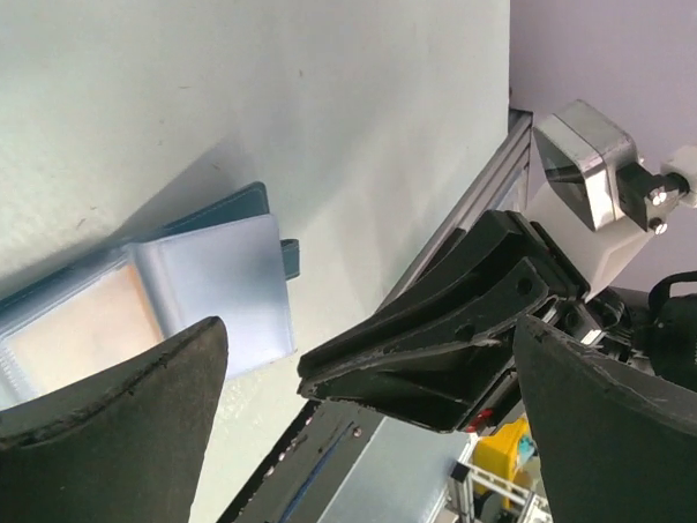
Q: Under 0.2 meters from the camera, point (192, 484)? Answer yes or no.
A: Yes
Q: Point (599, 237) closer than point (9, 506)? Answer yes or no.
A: No
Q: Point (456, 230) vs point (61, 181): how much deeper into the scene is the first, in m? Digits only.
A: 0.330
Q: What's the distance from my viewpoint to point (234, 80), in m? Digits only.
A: 0.245
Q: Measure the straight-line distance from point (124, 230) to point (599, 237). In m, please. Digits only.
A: 0.203
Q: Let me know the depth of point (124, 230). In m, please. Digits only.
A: 0.220
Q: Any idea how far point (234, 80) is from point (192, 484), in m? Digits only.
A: 0.189
